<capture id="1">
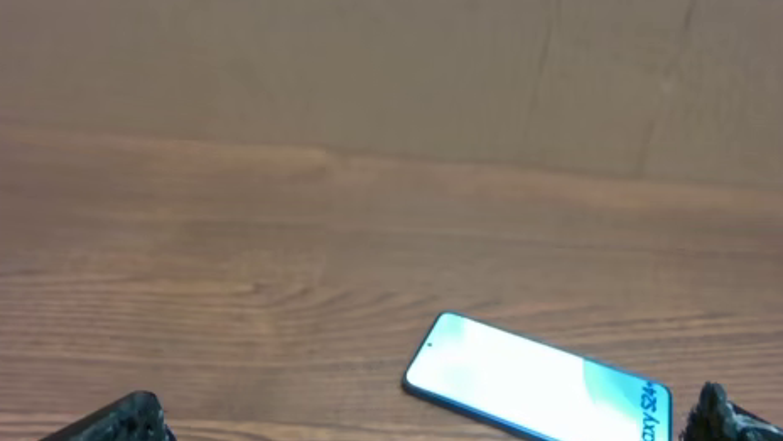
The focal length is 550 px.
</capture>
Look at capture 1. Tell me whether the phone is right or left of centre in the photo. right
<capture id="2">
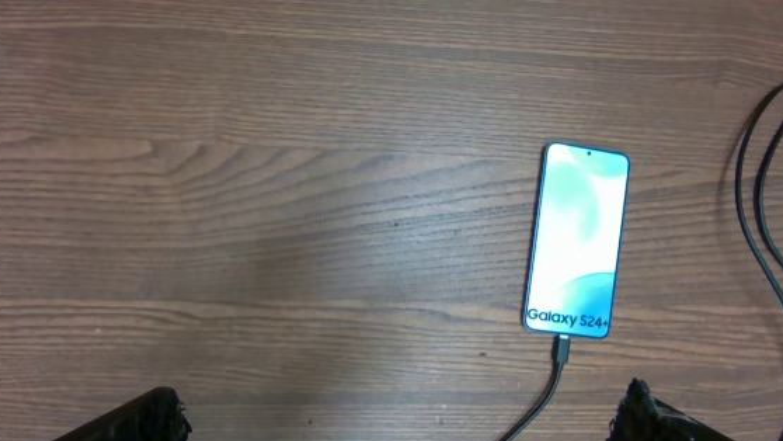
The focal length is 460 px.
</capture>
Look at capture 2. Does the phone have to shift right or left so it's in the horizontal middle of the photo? left
